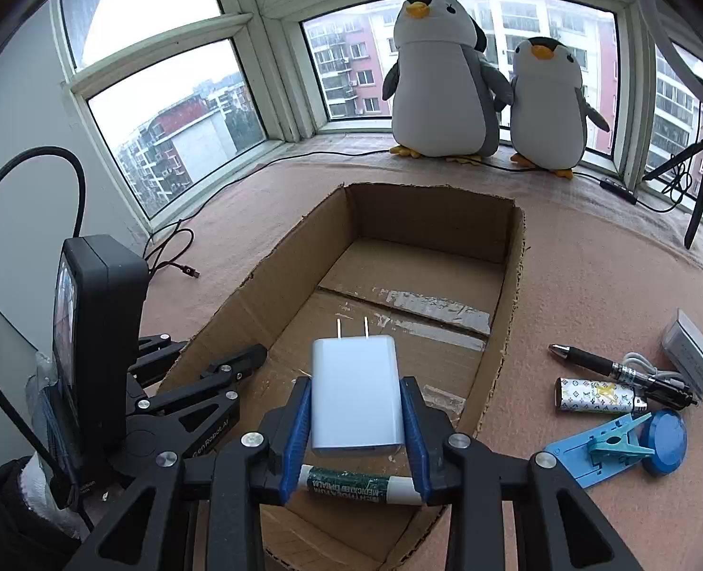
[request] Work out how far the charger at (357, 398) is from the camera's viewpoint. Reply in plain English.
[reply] Looks like 104 mm.
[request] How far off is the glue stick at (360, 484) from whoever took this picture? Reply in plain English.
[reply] That's 126 mm.
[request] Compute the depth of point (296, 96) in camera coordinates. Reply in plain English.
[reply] Point (296, 96) sits about 581 mm away.
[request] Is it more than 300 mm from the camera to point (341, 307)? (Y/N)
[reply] N
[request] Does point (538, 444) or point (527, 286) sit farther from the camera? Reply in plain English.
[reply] Point (527, 286) is further away.
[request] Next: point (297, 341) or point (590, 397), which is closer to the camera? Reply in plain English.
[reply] Looks like point (590, 397).
